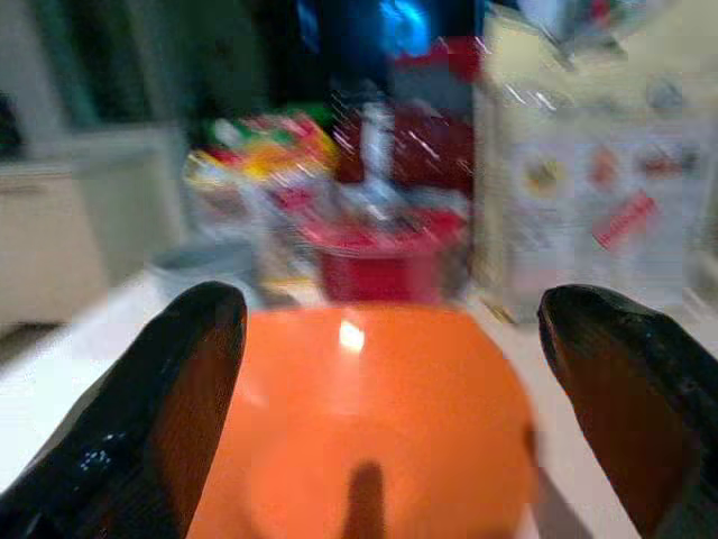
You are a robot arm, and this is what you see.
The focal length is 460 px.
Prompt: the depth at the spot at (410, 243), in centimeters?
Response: 31.8 cm

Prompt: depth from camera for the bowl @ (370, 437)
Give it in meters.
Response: 0.247 m

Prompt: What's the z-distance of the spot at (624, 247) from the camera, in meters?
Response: 0.313 m

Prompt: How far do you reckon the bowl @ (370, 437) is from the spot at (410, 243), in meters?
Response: 0.133 m

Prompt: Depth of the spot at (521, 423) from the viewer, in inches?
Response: 7.4 in

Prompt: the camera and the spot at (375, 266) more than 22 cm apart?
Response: Yes

